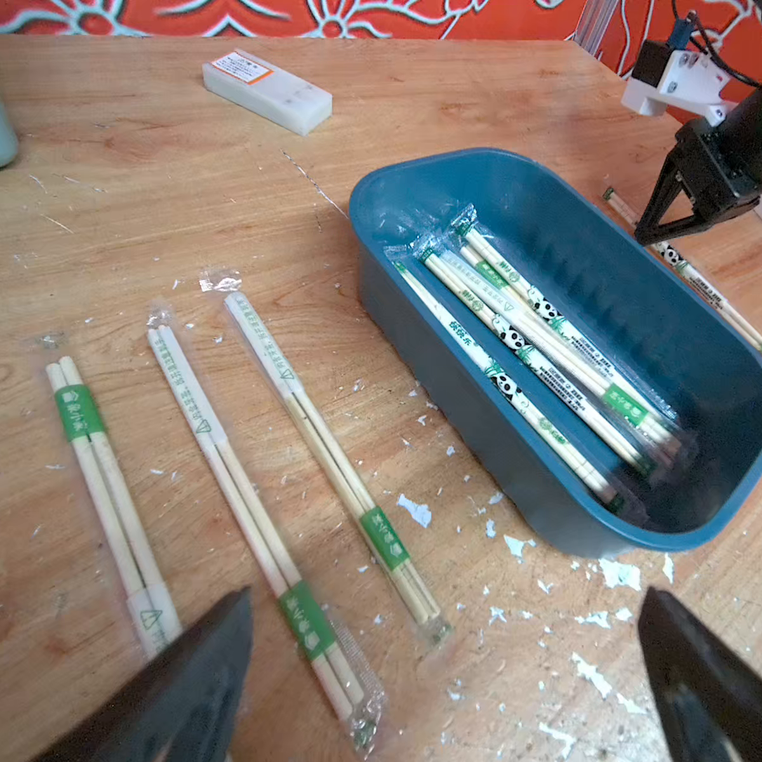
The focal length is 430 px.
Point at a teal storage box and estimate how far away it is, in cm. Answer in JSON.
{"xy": [485, 157], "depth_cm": 30.0}
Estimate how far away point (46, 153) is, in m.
0.28
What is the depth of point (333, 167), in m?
0.35
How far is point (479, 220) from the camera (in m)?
0.33
